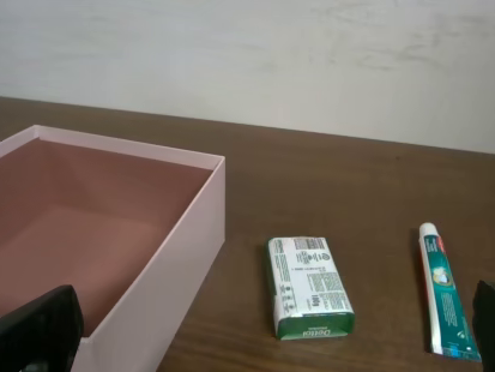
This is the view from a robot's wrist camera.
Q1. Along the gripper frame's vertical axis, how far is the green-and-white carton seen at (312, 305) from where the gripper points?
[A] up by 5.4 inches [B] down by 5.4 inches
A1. B

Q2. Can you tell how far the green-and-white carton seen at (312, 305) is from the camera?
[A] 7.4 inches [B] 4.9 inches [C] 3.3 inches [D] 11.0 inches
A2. D

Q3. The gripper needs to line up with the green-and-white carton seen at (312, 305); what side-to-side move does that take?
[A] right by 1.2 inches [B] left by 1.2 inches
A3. A

